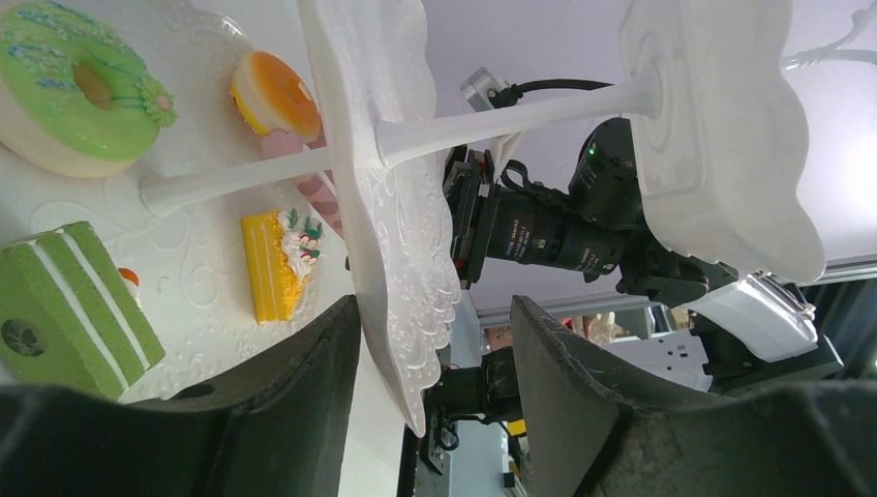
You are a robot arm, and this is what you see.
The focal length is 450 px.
Which way across the photo must the orange tart be dragged so that it reaches the green donut? Answer right or left.

left

Would getting the green donut to the orange tart involve moving it closer to the camera or farther from the camera?

farther

